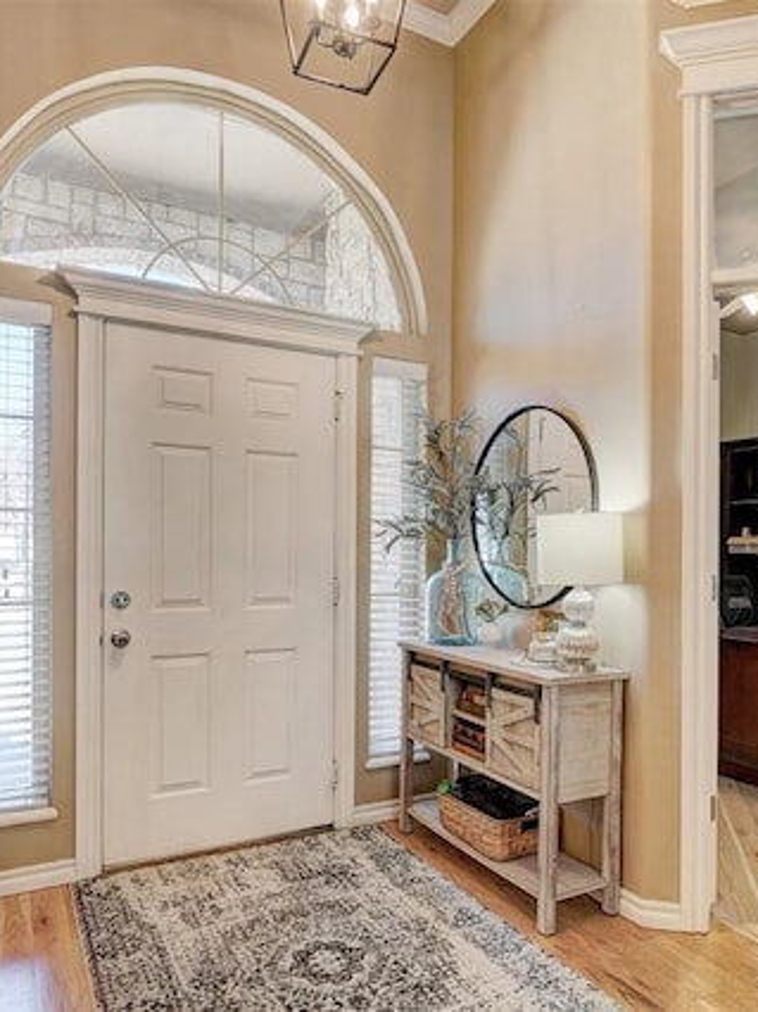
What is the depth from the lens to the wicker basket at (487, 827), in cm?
283.5
